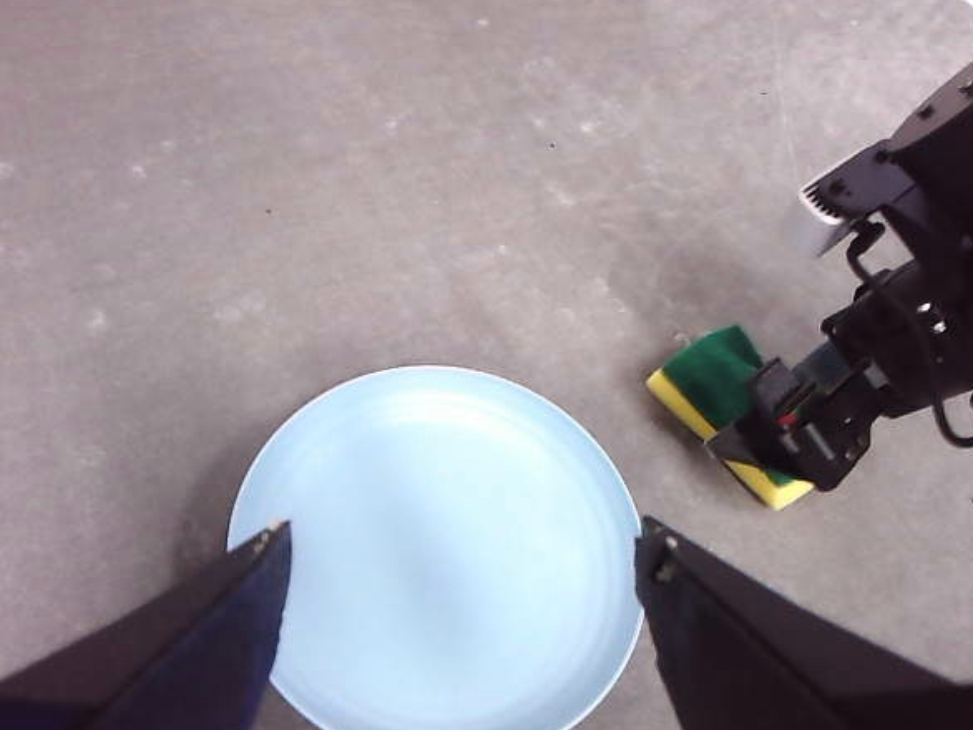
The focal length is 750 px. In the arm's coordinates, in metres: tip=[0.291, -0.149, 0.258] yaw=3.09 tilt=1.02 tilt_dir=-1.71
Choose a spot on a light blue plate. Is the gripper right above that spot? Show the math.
Light blue plate: at (464, 614)
Going straight down, the gripper lands: below the picture
Offset right in the picture ≈ 0.033 m
Offset up in the picture ≈ 0.088 m
Picture right, in the arm's axes = (cos(yaw), sin(yaw)) = (cos(3.09), sin(3.09)) = (-0.999, 0.052)
Picture up, in the arm's axes = (-sin(yaw), cos(yaw)) = (-0.052, -0.999)
Move = offset right × picture right + offset up × picture up = 0.033 × (-0.999, 0.052) + 0.088 × (-0.052, -0.999) = (-0.038, -0.086) m
Target = tip + move = (0.291, -0.149) + (-0.038, -0.086) = (0.253, -0.235) m
Distance to move = √((-0.038)² + (-0.086)²) = 0.094 m
Lined up (within 0.02 m)? 0.094 ≥ 0.02, so no
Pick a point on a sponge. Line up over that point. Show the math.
Sponge: at (701, 384)
Going straight down, the gripper lands: below the picture
Offset right in the picture ≈ 0.168 m
Offset up in the picture ≈ 0.219 m
Picture right, in the arm's axes = (cos(yaw), sin(yaw)) = (cos(3.09), sin(3.09)) = (-0.999, 0.052)
Picture up, in the arm's axes = (-sin(yaw), cos(yaw)) = (-0.052, -0.999)
Move = offset right × picture right + offset up × picture up = 0.168 × (-0.999, 0.052) + 0.219 × (-0.052, -0.999) = (-0.179, -0.210) m
Target = tip + move = (0.291, -0.149) + (-0.179, -0.210) = (0.112, -0.359) m
Distance to move = √((-0.179)² + (-0.210)²) = 0.276 m
Already lined up (within 0.02 m)? 0.276 ≥ 0.02, so no
